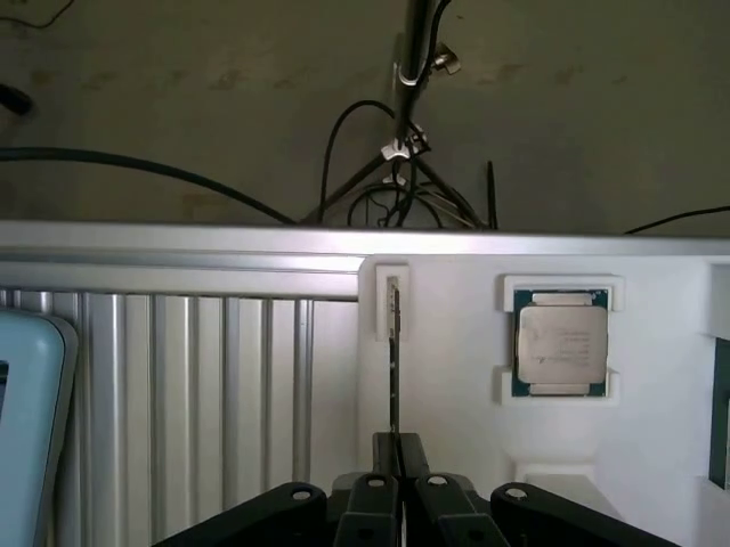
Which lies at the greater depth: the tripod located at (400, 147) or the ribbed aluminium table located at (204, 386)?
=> tripod
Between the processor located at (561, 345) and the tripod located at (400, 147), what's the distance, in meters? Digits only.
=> 0.52
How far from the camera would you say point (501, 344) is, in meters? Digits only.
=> 0.23
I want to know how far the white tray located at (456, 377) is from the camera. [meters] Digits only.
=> 0.23
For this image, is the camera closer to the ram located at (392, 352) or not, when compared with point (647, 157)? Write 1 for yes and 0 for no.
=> 1
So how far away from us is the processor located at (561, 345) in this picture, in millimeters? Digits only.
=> 218
